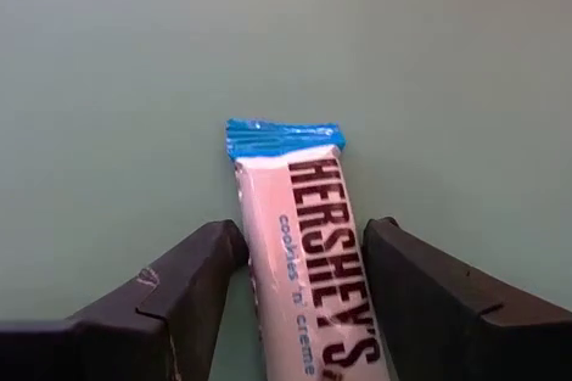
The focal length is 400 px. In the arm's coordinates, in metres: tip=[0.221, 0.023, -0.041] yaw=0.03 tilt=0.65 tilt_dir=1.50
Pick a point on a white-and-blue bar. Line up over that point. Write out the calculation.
White-and-blue bar: pixel (297, 273)
Going straight down, the gripper lands at: (304, 241)
Error right in the picture ~ -0.003 m
Error up in the picture ~ -0.009 m
Picture right, in the arm's axes = (cos(yaw), sin(yaw)) = (cos(0.03), sin(0.03)) = (1.000, 0.030)
Picture up, in the arm's axes = (-sin(yaw), cos(yaw)) = (-0.030, 1.000)
Move = error right * picture right + error up * picture up = -0.003 * (1.000, 0.030) + (-0.009) * (-0.030, 1.000) = (-0.003, -0.009) m
Target = tip + move = (0.221, 0.023) + (-0.003, -0.009) = (0.218, 0.014) m
Distance to move = sqrt((-0.003)**2 + (-0.009)**2) = 0.009 m
Lined up before the move (within 0.02 m)? 0.009 < 0.02, so yes
